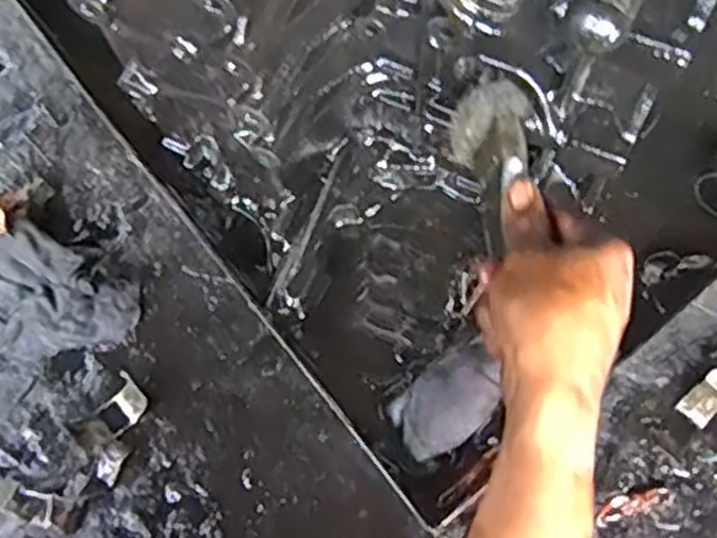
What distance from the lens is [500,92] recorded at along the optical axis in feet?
1.507

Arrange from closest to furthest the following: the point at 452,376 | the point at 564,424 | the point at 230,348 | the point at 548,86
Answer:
the point at 564,424 < the point at 548,86 < the point at 452,376 < the point at 230,348

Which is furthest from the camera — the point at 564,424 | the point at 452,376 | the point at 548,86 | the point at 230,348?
the point at 230,348

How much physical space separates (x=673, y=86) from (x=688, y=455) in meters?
0.305

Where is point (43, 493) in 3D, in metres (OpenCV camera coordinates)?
(-0.227, 0.162, 0.586)

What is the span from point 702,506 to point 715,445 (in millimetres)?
46

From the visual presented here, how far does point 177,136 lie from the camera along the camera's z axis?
641mm

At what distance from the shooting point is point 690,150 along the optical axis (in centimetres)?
66.4

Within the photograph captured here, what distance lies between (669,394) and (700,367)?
3.5 cm

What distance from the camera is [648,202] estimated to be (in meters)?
0.650

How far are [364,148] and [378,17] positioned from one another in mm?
162

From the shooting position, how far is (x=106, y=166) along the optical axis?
0.678 metres

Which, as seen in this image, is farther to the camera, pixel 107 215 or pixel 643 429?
pixel 107 215

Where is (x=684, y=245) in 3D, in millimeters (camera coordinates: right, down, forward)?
(267, -20, 643)

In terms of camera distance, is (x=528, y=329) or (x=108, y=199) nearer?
(x=528, y=329)

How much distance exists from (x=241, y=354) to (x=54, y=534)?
7.24 inches

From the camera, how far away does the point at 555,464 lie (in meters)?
0.331

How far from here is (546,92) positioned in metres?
0.451

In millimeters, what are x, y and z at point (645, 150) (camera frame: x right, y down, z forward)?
(238, -98, 658)

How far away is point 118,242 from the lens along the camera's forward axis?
2.149 ft

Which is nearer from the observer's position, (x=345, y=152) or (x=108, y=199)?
(x=345, y=152)

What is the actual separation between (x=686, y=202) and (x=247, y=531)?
43.5 centimetres

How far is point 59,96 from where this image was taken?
2.289 feet
